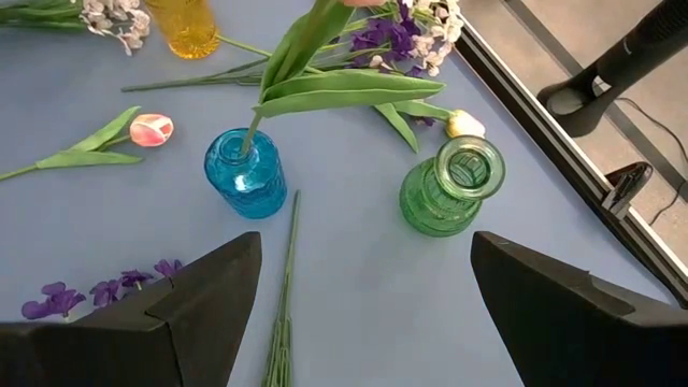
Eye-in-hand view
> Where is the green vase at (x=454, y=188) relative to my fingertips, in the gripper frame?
Move the gripper 68 millimeters right, 29 millimeters down and 136 millimeters forward.
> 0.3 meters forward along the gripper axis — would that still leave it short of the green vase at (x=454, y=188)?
no
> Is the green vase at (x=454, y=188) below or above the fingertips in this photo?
In the photo, the green vase at (x=454, y=188) is above the fingertips.
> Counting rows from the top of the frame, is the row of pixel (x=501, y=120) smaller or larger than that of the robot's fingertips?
The row number is smaller for pixel (x=501, y=120).
